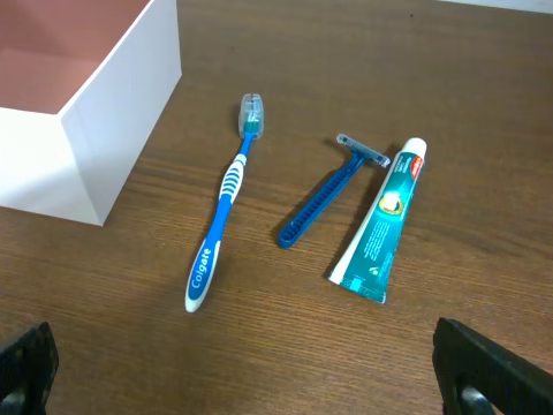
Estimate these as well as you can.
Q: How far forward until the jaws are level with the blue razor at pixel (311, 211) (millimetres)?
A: Approximately 166 millimetres.
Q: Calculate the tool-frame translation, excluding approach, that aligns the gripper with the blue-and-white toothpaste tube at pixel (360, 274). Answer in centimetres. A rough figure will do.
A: Right: 8 centimetres and down: 6 centimetres.
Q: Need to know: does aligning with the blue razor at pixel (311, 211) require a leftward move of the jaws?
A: No.
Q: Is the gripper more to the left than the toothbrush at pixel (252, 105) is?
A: Yes.
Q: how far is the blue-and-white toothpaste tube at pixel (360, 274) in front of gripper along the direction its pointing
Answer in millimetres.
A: Approximately 121 millimetres.
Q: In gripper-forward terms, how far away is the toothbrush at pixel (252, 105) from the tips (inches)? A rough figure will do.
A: Approximately 10 inches.
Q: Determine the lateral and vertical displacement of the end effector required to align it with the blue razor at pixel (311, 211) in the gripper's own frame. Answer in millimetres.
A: Right: 53 millimetres and down: 42 millimetres.
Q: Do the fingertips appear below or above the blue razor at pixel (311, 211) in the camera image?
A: Below.
